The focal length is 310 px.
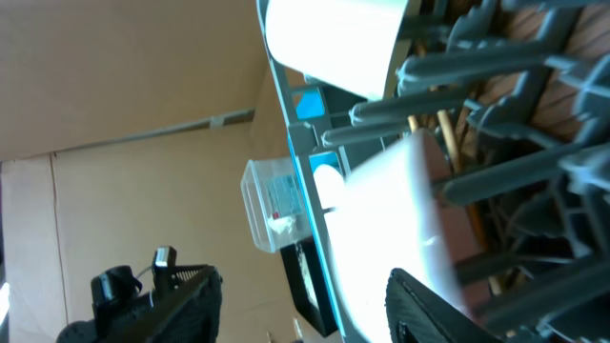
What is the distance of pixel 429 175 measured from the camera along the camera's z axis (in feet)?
0.421

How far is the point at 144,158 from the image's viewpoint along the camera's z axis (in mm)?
1116

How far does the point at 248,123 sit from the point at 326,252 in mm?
1037

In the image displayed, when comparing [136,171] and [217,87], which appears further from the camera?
[136,171]

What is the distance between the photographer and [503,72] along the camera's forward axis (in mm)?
153

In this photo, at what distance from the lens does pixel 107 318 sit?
0.566 m

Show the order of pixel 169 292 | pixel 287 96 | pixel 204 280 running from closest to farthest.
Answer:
pixel 204 280
pixel 287 96
pixel 169 292

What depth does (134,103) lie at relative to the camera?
2.446 feet

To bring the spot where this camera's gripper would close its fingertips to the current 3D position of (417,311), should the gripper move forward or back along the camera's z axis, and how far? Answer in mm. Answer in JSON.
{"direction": "back", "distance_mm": 25}

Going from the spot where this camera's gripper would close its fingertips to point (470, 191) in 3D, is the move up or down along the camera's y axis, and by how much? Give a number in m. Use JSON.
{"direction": "up", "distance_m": 0.026}

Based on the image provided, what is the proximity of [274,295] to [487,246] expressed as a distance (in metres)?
1.041

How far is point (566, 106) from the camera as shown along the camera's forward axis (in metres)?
0.159

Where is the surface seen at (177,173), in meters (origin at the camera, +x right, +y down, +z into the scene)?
(-0.459, 0.014, 1.138)

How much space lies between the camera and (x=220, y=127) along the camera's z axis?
1.216 meters

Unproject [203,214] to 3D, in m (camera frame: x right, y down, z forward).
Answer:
(-0.362, 0.164, 1.131)

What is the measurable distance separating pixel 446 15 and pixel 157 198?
1112 millimetres

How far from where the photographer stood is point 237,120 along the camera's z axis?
1235 millimetres

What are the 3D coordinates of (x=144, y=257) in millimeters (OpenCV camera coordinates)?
(-542, 300, 1055)

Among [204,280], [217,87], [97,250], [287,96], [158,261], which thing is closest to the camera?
[204,280]

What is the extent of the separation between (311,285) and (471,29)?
2.005ft

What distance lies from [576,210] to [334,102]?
203mm

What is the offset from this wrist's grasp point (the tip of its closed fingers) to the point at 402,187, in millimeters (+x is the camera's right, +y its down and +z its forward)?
(42, -28, 34)

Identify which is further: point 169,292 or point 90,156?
point 90,156

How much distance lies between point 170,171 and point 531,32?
1144mm

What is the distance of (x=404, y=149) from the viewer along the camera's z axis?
13.6 centimetres

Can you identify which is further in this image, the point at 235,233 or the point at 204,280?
the point at 235,233

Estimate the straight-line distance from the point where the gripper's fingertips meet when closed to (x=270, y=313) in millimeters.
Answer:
1141
